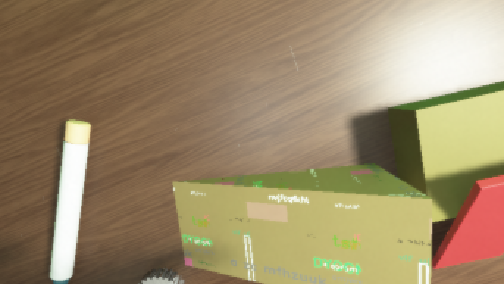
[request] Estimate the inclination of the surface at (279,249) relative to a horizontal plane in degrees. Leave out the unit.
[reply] 28
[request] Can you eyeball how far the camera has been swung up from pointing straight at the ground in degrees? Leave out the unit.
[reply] 9
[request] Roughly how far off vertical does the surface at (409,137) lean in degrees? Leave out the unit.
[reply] 0
